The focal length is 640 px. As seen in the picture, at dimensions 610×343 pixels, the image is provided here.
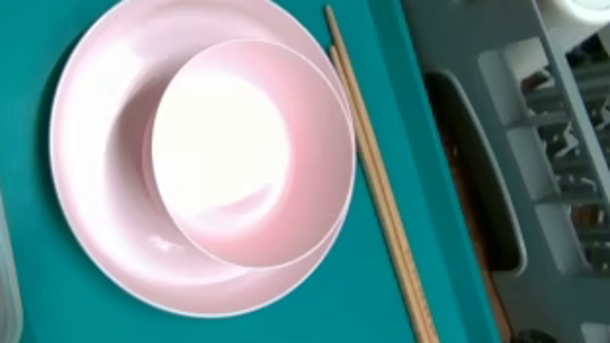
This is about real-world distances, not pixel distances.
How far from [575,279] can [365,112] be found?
163 millimetres

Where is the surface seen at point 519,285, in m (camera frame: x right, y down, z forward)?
(0.140, 0.075, 0.456)

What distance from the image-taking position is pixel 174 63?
1.154 ft

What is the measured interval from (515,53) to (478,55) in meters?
0.022

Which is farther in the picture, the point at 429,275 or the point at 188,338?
the point at 429,275

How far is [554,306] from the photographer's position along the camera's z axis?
442 mm

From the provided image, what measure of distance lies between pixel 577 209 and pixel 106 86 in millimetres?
297

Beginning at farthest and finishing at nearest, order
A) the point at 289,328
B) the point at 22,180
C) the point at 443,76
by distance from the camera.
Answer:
the point at 443,76
the point at 289,328
the point at 22,180

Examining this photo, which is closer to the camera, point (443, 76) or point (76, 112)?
point (76, 112)

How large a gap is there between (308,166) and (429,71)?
12.8 centimetres

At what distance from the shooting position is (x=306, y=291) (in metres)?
0.396

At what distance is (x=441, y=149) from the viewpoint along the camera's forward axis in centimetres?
44.9

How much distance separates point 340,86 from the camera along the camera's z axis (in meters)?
0.387

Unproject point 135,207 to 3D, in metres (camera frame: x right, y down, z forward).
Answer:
(-0.091, 0.020, 0.333)

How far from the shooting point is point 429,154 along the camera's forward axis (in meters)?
0.449

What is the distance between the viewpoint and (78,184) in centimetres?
31.4

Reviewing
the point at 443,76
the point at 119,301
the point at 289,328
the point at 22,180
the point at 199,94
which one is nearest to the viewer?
the point at 22,180

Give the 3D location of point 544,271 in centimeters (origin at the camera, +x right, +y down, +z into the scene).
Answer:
(14.9, 6.3, 43.7)

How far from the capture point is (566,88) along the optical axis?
389mm

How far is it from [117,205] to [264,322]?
113 mm

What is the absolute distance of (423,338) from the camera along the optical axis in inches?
17.28

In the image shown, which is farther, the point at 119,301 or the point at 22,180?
the point at 119,301

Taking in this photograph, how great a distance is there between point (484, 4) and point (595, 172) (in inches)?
4.65
